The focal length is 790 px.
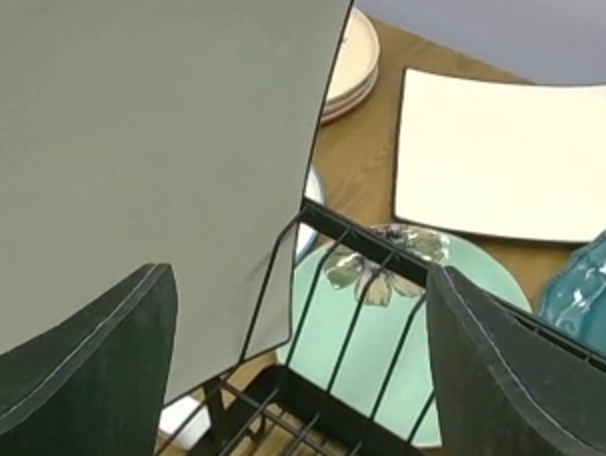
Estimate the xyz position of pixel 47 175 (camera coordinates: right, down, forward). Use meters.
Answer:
(-0.073, -0.015, 0.224)

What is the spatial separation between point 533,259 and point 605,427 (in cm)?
60.7

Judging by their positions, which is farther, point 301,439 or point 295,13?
point 301,439

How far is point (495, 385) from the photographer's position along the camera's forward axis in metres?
0.088

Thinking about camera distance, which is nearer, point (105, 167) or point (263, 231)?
point (105, 167)

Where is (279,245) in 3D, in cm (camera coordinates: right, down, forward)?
(-1.0, 0.7, 33.9)

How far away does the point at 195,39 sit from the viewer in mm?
250

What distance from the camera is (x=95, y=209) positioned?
9.74 inches

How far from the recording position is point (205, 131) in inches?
10.87

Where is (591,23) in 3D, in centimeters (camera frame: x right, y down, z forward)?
(30.5, -21.7, 80.5)

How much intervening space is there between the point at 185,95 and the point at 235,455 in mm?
337

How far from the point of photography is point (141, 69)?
23.7cm

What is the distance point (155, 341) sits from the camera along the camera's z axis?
0.135 meters

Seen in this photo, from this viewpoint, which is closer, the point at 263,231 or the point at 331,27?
the point at 331,27

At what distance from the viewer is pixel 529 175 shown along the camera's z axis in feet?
2.320

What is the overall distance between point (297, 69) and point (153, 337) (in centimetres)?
19.2

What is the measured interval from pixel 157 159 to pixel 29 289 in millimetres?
58

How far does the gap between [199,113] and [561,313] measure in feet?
1.211

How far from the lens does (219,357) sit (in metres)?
0.349

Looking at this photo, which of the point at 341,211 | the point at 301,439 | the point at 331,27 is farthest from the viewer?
the point at 341,211

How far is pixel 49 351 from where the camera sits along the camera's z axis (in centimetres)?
10.2

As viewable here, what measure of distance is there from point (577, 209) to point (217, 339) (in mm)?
442

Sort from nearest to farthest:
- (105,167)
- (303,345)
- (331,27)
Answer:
(105,167)
(331,27)
(303,345)
